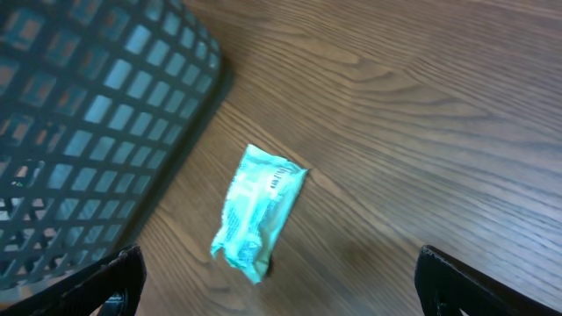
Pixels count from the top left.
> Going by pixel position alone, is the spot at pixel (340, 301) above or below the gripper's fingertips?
below
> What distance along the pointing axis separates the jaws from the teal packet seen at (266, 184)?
about 17.9 centimetres
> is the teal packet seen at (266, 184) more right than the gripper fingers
no
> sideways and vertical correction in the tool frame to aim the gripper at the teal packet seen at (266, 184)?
1.3 centimetres left; 7.4 centimetres down
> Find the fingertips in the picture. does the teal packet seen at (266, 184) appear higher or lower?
higher
